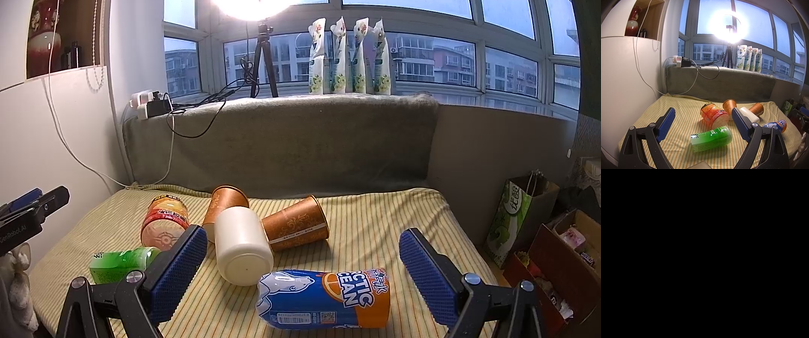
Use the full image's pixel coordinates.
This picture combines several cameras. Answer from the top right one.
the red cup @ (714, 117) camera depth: 244 millimetres
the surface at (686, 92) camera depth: 524 millimetres
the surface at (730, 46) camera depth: 511 millimetres
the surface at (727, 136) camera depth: 182 millimetres
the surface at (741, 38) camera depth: 1023 millimetres
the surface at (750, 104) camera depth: 438 millimetres
